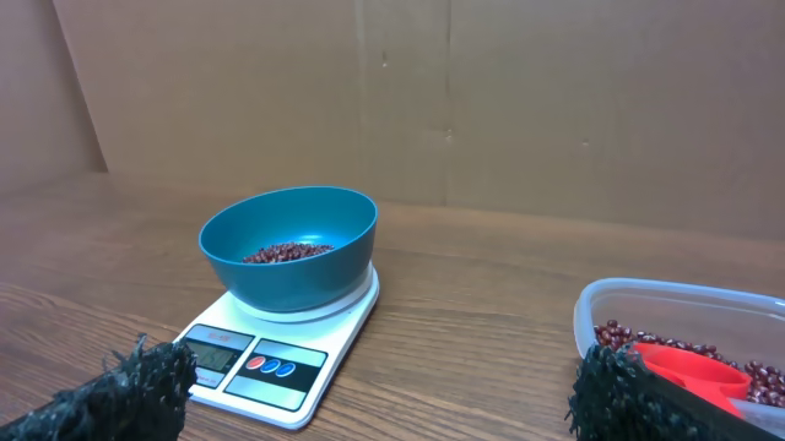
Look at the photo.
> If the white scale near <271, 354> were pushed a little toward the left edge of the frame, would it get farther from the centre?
yes
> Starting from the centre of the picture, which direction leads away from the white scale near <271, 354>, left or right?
right
